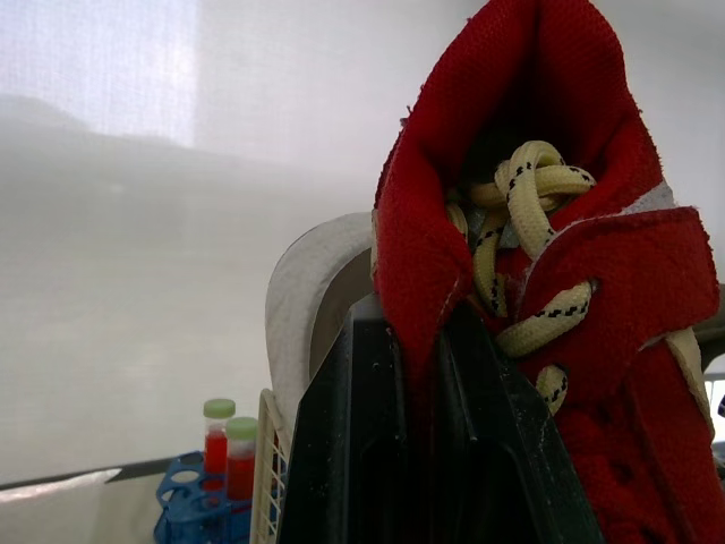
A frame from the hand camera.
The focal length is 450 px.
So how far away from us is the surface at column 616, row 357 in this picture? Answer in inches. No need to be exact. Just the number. 3
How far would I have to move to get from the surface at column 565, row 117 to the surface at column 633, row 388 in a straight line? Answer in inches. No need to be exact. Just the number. 2
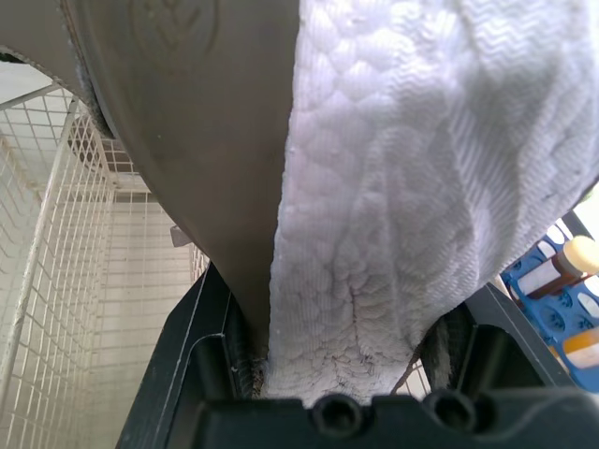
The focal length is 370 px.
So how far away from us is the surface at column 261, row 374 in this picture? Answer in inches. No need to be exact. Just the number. 3
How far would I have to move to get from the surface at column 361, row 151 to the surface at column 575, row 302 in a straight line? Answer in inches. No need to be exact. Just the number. 15
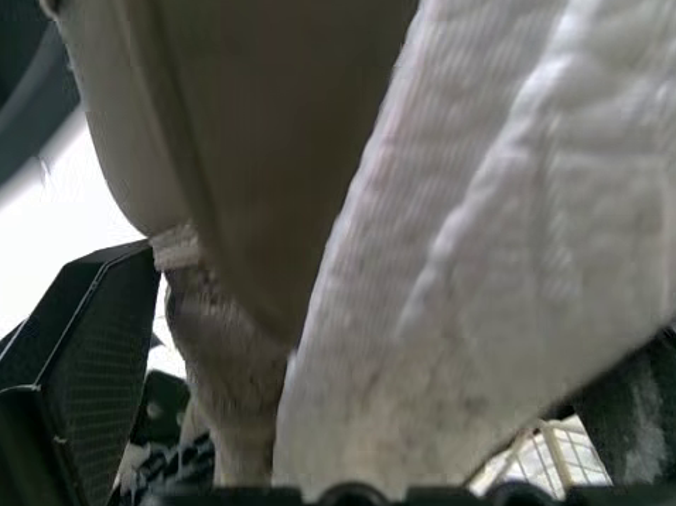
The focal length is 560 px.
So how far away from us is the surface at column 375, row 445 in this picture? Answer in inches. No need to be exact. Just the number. 3
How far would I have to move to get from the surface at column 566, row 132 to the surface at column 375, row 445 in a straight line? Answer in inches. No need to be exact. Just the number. 2
